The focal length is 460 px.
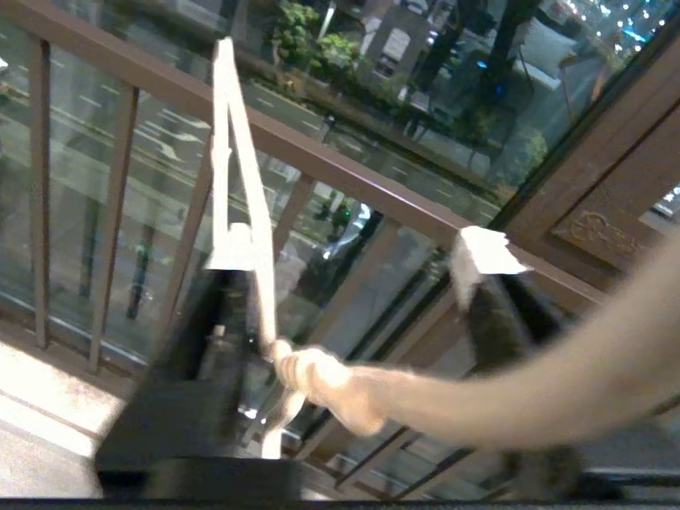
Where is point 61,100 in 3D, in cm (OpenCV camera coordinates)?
(-37.1, -20.6, 59.4)

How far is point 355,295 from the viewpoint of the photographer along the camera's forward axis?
2.242 feet

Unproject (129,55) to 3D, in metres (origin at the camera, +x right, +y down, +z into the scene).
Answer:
(-0.238, -0.225, 0.507)

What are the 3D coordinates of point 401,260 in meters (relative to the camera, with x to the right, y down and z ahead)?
(0.081, 0.008, 0.622)

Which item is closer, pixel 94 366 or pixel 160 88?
pixel 160 88

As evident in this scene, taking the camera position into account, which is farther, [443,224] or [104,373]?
[104,373]

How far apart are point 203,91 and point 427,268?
0.358 meters

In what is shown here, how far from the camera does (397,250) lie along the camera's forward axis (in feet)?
2.010

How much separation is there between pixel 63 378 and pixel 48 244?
1.156ft

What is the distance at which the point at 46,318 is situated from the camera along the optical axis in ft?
3.064

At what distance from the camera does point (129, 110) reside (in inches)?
22.53

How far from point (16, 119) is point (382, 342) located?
633mm

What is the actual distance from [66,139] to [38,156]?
0.216 feet

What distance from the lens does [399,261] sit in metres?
0.624

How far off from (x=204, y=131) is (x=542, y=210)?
0.417 meters

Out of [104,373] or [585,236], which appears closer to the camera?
[585,236]

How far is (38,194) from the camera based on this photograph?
711 millimetres

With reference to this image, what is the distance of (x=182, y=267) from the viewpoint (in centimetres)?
73.8

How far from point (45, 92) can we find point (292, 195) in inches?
13.98

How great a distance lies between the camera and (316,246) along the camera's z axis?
645mm

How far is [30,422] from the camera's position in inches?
40.07
